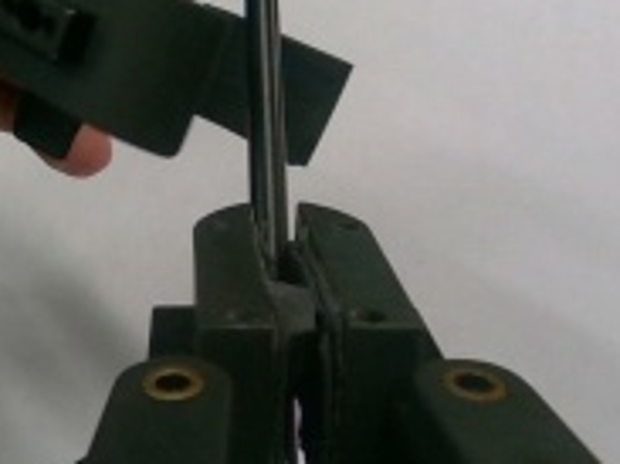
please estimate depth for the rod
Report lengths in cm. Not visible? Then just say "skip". 11.7
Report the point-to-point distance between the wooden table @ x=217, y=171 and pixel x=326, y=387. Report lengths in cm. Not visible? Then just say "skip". skip
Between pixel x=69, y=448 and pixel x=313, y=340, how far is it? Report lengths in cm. 18.4
